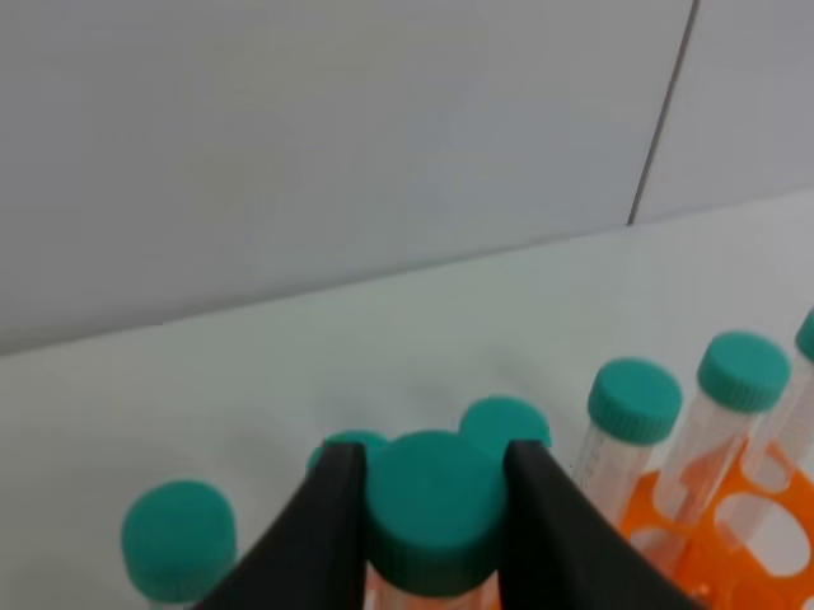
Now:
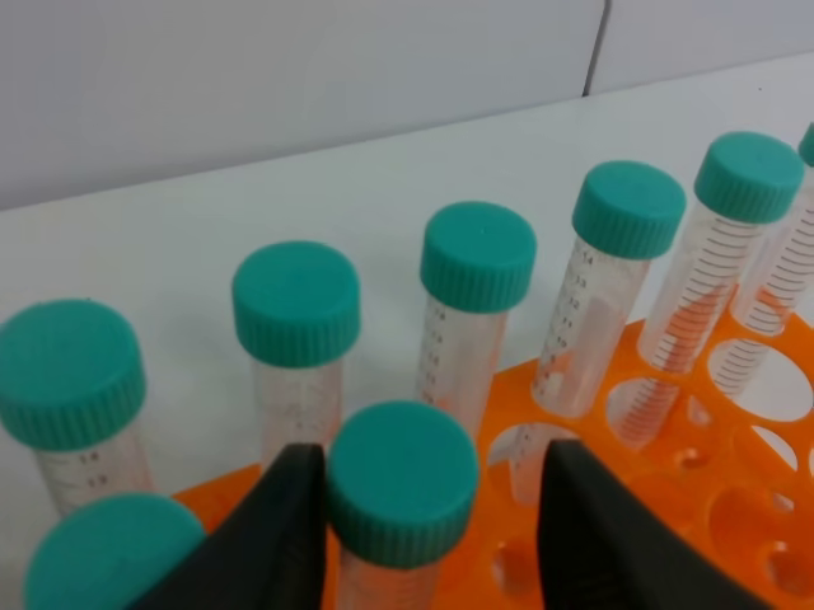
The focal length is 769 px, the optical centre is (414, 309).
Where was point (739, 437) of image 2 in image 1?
[738, 590]
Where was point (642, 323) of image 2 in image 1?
[657, 473]
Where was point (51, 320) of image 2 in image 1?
[170, 496]
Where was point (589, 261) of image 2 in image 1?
[600, 440]
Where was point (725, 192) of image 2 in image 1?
[721, 385]
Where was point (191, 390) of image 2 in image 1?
[257, 497]
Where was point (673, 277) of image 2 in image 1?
[681, 443]
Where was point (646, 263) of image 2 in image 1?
[648, 447]
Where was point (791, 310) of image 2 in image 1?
[797, 465]
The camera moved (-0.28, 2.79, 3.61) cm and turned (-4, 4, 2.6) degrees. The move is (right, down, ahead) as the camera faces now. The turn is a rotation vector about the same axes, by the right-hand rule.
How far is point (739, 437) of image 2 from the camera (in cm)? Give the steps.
In image 1: (738, 590)
Lens distortion: small
Without the rotation = (738, 590) rotated by (4, -4, -2.6) degrees = (681, 511)
Disparity in y = 511 - 437 = 74 px
Pixels from centre = 511 - 309 = 202 px
Depth = (focal length * move down - pixels from centre * move ahead) / disparity = (769 * 2.79 - 202 * 3.61) / 74 = (2145.51 - 729.22) / 74 = 1416.29 / 74 = 19.1 cm
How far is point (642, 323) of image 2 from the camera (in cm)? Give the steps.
In image 1: (657, 473)
Lens distortion: small
Without the rotation = (657, 473) rotated by (4, -4, -2.6) degrees = (602, 405)
Disparity in y = 405 - 323 = 82 px
Pixels from centre = 405 - 309 = 96 px
Depth = (focal length * move down - pixels from centre * move ahead) / disparity = (769 * 2.79 - 96 * 3.61) / 82 = (2145.51 - 346.56) / 82 = 1798.95 / 82 = 21.9 cm
